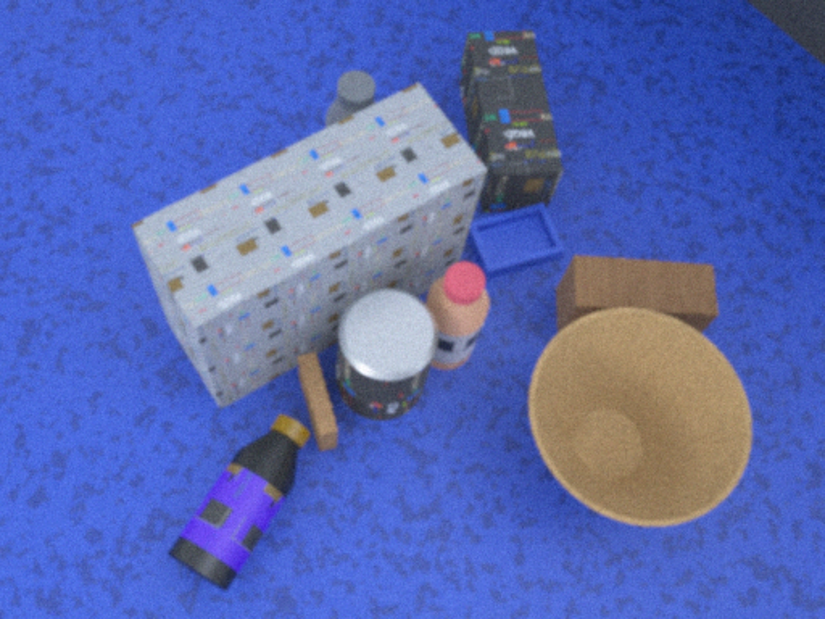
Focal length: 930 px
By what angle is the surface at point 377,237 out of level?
89°
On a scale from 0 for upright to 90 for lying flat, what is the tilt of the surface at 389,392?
0°
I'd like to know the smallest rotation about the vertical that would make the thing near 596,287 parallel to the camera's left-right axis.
2°
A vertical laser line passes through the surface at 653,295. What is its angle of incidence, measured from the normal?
0°
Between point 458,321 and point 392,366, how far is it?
6.8 cm
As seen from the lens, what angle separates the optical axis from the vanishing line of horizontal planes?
66°
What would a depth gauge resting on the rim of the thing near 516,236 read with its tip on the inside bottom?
1.2 cm
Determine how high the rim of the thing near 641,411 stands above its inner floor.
8.8 cm
